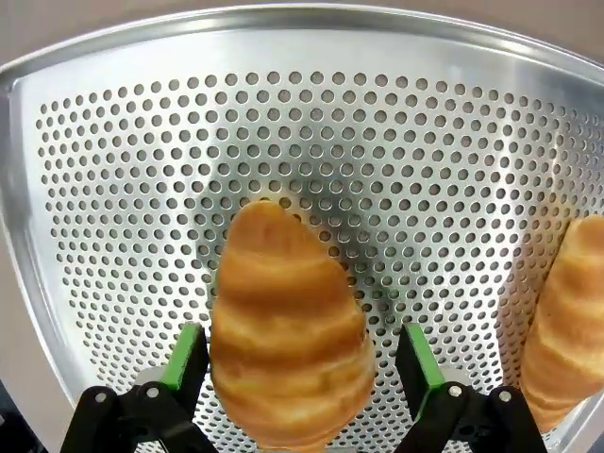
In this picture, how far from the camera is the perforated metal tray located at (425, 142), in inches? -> 5.0 in, roughly.
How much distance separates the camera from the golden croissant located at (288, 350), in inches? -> I'd estimate 4.4 in.
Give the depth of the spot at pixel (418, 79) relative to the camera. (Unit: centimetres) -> It's roughly 11.9 cm from the lens.
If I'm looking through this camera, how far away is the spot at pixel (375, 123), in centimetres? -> It's about 12.4 cm away.
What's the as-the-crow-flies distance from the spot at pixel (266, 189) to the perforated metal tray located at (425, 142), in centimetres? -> That's roughly 6.6 cm.
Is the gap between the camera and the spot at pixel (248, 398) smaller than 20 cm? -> Yes.
